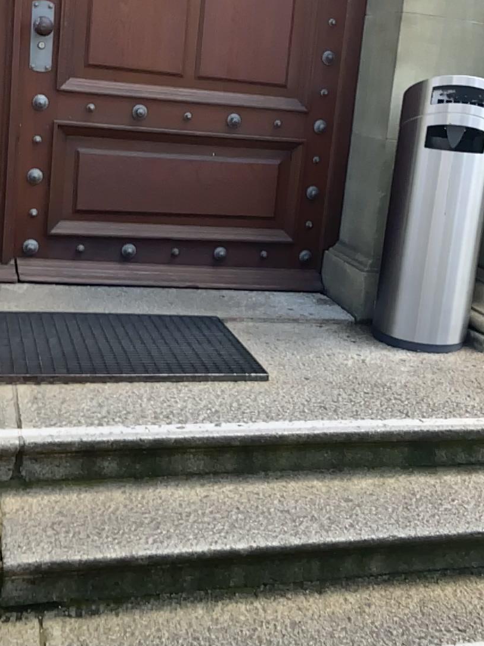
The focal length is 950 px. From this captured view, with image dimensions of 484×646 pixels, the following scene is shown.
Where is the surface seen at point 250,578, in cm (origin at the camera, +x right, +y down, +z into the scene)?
(2, 65, 252)

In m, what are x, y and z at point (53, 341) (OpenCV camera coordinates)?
(-0.62, 0.06, 3.23)

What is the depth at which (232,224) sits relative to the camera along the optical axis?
426cm

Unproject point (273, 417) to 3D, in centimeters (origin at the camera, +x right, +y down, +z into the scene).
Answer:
(9, 27, 283)

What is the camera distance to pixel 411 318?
3.63m

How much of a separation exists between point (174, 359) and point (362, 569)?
96cm

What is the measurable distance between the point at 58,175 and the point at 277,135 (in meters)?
0.96

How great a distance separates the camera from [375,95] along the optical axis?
3917 millimetres

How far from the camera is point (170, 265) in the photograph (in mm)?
4168

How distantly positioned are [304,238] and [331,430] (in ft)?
5.60

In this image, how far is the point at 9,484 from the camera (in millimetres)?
2553

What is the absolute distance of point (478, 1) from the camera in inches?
148

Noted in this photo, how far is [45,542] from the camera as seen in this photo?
237 cm

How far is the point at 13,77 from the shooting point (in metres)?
3.77

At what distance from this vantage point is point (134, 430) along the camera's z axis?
2.70 metres
